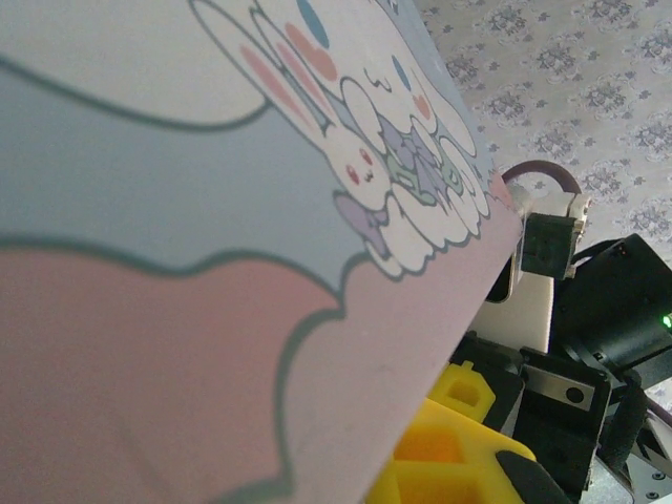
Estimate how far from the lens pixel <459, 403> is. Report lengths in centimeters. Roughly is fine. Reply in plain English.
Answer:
The estimated depth of pixel <459, 403> from the camera is 14 centimeters.
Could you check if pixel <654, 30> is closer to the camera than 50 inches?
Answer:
yep
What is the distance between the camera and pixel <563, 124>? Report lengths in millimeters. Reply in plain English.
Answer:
Relative to the camera, pixel <563, 124> sits at a depth of 585 millimeters.
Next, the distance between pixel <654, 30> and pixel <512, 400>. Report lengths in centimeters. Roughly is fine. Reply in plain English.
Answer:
The estimated distance from pixel <512, 400> to pixel <654, 30> is 64 centimeters.
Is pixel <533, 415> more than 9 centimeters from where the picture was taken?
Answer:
yep
